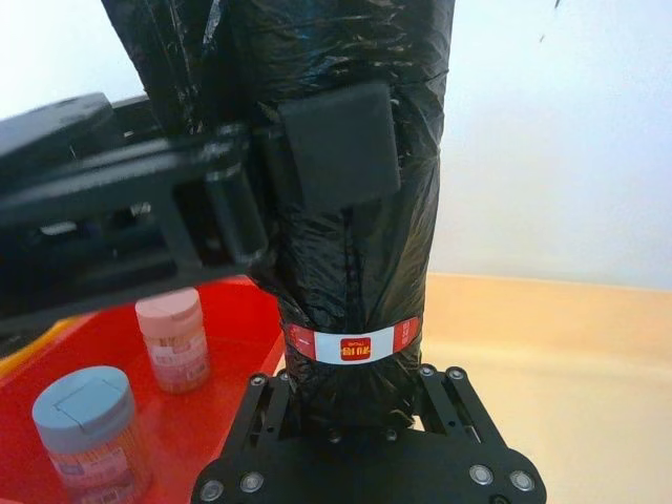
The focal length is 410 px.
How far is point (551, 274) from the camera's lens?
43.5 centimetres

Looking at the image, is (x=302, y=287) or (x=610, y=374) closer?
(x=302, y=287)

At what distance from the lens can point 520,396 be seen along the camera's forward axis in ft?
1.15

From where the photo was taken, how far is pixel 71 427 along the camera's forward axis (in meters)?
0.22

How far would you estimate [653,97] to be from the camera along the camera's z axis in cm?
34.6

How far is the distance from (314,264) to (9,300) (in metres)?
0.06

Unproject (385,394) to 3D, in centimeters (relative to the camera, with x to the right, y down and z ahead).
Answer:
(1.4, 4.2, 12.1)

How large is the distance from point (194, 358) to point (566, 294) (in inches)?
13.05

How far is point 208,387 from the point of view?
35.6 cm

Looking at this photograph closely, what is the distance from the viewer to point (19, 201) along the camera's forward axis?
62mm

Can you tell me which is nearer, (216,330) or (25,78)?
(216,330)

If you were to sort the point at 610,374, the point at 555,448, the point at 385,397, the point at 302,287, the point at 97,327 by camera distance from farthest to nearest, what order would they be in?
the point at 610,374
the point at 97,327
the point at 555,448
the point at 385,397
the point at 302,287

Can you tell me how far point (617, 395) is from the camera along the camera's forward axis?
35.1 centimetres

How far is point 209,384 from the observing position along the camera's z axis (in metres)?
0.36

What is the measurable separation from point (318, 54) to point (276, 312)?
0.33 m

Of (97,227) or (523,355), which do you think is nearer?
(97,227)

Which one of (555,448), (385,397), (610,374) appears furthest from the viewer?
(610,374)

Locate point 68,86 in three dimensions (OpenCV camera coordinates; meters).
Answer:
(-0.295, -0.182, 0.448)

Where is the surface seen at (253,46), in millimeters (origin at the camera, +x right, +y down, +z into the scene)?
(-16, -38, 76)

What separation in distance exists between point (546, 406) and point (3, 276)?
0.38 metres

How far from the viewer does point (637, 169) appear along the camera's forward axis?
373 millimetres

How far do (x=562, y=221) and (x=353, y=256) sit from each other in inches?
15.20

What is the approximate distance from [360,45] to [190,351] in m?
0.31
